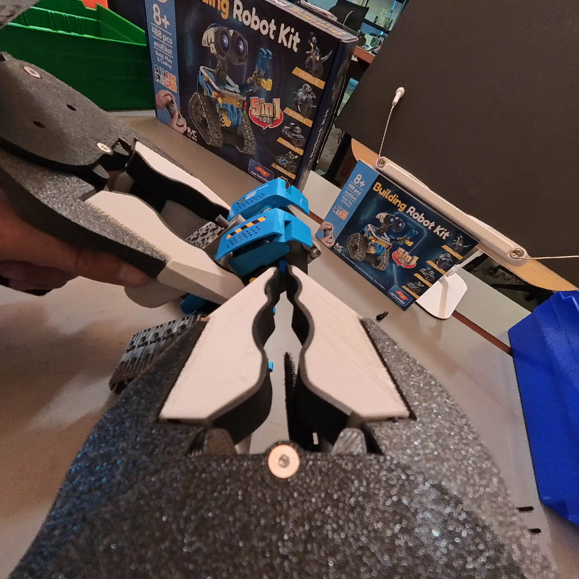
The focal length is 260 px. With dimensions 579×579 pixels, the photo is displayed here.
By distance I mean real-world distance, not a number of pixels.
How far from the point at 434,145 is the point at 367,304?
21.4 cm

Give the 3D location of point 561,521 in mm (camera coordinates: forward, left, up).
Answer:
(246, -262, -224)

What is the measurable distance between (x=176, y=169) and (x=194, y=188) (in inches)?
0.68

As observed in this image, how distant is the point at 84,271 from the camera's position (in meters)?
0.129

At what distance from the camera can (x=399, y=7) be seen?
329.8 cm

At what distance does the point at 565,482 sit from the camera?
0.788 feet

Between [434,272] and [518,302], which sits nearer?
[434,272]

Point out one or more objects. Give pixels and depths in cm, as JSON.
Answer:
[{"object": "model", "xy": [262, 235], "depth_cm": 14.0}, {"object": "green bin", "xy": [79, 61], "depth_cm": 39.8}, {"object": "large kit box", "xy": [245, 71], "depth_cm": 38.4}]

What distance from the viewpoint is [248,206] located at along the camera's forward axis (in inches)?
6.67

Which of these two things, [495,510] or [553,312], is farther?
[553,312]

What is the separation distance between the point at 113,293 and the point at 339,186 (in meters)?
2.001

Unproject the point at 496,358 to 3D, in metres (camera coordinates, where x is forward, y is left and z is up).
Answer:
(0.379, -0.302, -0.100)

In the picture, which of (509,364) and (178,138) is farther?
(178,138)

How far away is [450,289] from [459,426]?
1.523 feet

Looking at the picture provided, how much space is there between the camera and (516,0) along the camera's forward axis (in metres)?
0.281

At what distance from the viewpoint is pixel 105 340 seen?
218mm

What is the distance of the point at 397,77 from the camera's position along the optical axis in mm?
341

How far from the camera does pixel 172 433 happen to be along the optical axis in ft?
0.194
